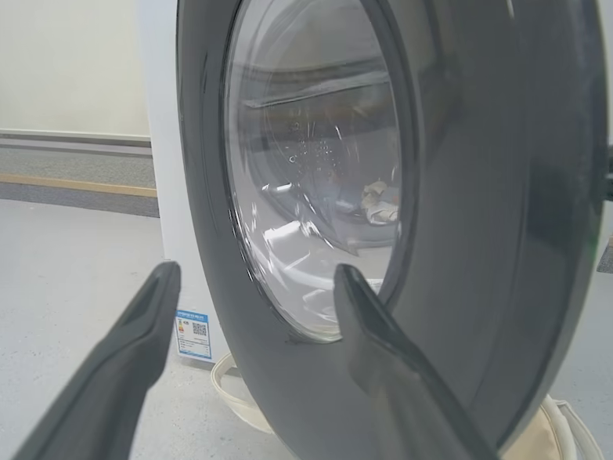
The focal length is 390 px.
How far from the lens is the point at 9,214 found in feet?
4.381

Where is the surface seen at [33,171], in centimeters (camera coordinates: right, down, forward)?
(-111.8, -24.1, 145.3)

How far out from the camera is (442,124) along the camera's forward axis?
12.2cm

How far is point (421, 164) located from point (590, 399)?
84.6 cm

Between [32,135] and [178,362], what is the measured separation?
63.44 inches

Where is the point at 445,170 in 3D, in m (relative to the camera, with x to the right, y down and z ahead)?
(0.044, -0.019, 0.126)

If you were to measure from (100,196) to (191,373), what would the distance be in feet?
3.209

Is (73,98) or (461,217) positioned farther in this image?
(73,98)

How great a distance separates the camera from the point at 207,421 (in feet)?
2.042

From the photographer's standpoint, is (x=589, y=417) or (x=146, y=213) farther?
(x=146, y=213)

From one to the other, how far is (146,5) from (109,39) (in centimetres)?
132.0

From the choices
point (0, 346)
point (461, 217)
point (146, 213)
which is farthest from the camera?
point (146, 213)

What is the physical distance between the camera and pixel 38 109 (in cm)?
163.5

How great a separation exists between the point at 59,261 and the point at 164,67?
0.885 metres

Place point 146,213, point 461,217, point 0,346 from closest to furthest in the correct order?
point 461,217
point 0,346
point 146,213

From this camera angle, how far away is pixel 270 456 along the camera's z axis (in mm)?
575

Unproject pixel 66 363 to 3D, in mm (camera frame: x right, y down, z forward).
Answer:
(-484, 272, 723)

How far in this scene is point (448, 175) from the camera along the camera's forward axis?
12.5cm

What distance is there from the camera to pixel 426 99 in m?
0.125

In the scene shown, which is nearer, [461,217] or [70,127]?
[461,217]

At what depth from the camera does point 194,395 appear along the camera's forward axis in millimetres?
672

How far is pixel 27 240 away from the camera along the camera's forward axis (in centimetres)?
116.8

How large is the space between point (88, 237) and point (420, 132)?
1.328m
